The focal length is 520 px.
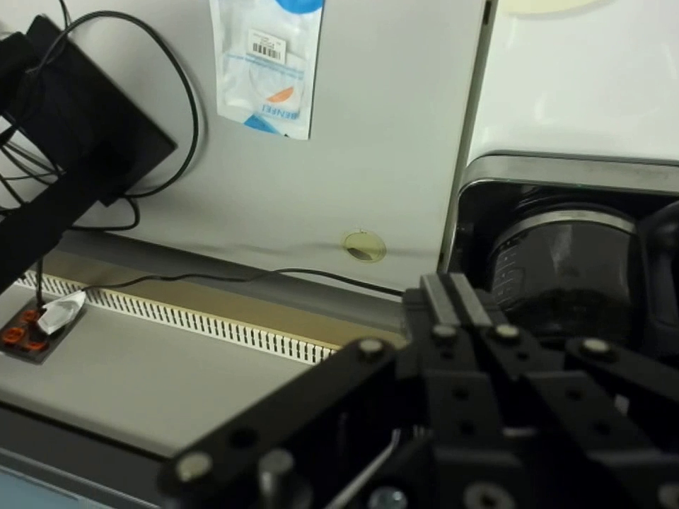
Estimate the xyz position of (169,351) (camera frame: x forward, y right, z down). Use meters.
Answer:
(0.869, -0.283, 0.162)

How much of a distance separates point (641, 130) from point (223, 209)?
0.640 metres

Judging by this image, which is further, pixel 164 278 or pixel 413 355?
pixel 164 278

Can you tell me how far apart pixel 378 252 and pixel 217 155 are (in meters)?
0.291

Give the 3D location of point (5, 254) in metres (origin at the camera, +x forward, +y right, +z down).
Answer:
(0.674, -0.428, 0.000)

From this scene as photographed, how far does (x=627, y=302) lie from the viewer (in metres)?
0.345

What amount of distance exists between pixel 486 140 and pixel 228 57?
36.7 centimetres

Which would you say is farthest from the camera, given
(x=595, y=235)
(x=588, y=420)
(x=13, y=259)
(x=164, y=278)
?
(x=164, y=278)

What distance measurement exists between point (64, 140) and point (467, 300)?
0.854 metres

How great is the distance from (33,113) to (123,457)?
1.767 ft

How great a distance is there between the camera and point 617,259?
0.371 meters

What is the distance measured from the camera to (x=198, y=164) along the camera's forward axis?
0.825 metres

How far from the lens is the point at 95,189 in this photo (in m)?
0.803

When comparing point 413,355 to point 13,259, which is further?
point 13,259

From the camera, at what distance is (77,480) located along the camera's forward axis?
0.696 metres

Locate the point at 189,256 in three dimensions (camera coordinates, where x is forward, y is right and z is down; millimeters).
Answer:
(1004, -287, 3)

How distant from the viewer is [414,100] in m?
0.628

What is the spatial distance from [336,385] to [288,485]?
0.025m

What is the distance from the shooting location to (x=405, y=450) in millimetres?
94

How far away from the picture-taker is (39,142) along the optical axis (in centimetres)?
84.5

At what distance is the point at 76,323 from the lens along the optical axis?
2.969 feet

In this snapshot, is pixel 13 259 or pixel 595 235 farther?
pixel 13 259

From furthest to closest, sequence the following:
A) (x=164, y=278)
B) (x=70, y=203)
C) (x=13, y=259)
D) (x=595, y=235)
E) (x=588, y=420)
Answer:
(x=164, y=278) → (x=70, y=203) → (x=13, y=259) → (x=595, y=235) → (x=588, y=420)
